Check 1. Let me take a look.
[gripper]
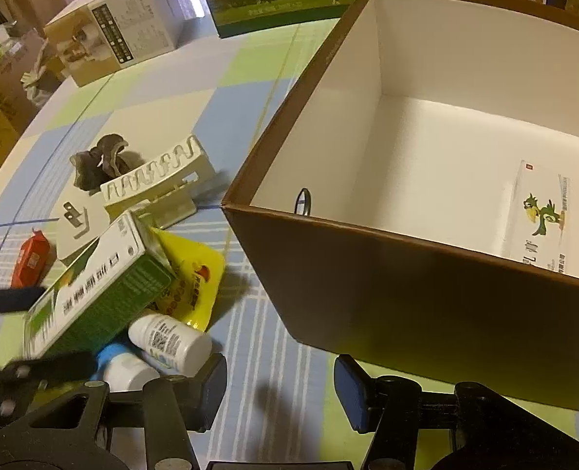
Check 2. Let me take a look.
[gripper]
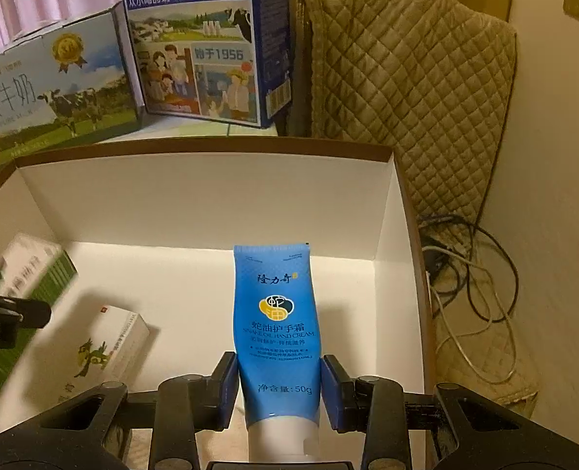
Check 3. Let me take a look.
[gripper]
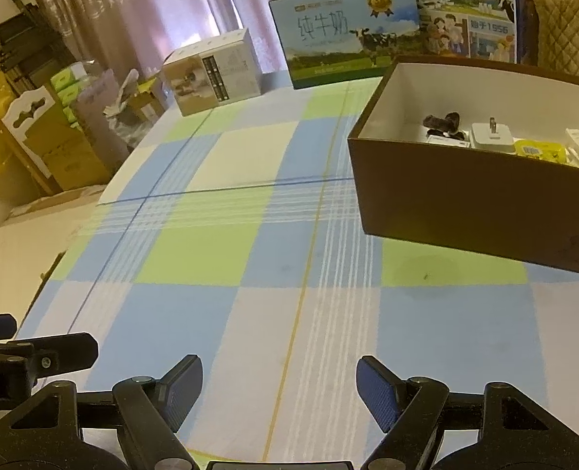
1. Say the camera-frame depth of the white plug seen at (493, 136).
Approximately 0.418 m.
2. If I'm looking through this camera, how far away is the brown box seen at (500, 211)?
Approximately 0.291 m.
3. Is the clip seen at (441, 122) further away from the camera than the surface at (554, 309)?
Yes.
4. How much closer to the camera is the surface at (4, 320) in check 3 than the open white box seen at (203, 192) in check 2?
0.087 m.
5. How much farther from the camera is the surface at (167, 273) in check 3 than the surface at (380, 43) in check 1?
0.150 m.
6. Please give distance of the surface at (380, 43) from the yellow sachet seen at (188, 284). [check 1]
Approximately 0.248 m.
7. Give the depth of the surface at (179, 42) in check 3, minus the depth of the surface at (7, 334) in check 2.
1.447 m.
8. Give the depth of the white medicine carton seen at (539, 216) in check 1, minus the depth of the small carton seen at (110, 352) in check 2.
-0.045 m.
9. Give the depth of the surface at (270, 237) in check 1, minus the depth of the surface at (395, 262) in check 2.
-0.116 m.
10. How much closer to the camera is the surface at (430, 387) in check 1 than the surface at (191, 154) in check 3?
0.460 m.
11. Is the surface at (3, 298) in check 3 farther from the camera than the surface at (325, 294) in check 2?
Yes.
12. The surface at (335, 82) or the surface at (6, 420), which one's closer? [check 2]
The surface at (6, 420).
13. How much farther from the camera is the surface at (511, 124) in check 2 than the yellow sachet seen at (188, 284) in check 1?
0.407 m.
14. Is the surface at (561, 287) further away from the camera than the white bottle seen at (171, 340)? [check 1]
No.
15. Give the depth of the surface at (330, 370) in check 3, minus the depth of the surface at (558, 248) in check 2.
-0.244 m.
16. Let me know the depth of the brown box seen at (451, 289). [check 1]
Approximately 0.097 m.
